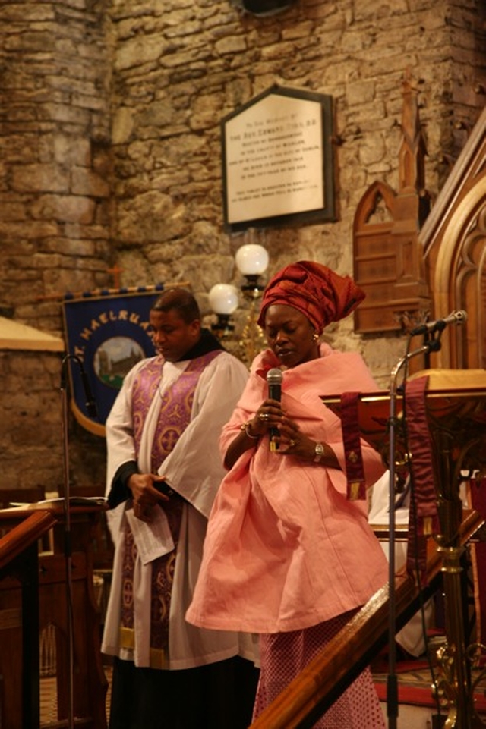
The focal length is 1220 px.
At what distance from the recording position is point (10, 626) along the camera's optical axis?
13.6 ft

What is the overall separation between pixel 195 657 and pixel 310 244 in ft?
15.6

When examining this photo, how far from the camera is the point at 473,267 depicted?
754 cm

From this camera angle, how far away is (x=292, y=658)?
3.29 meters

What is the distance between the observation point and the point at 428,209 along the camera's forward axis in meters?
7.90

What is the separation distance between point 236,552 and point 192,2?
730 centimetres

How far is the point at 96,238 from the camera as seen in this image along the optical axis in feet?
32.6

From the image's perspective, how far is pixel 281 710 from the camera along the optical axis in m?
2.62

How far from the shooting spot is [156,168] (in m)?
9.83

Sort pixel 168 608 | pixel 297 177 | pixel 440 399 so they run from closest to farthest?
pixel 440 399, pixel 168 608, pixel 297 177

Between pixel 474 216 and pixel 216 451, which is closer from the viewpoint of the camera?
pixel 216 451

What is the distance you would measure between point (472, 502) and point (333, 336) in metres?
4.41

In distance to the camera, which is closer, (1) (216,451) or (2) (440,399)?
(2) (440,399)

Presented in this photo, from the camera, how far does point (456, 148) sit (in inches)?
326

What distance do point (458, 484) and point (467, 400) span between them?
292mm

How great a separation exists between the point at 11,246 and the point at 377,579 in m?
6.86

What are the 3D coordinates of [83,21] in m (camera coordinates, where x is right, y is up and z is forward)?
(-1.31, 2.81, 9.98)

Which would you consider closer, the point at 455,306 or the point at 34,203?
the point at 455,306

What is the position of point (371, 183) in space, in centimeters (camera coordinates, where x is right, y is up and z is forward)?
(90, 127, 855)

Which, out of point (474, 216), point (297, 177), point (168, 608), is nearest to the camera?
point (168, 608)

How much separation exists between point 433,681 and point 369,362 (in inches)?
212

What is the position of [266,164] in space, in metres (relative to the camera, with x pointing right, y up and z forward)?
(0.17, 1.50, 9.12)

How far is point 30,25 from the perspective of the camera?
9.78 m
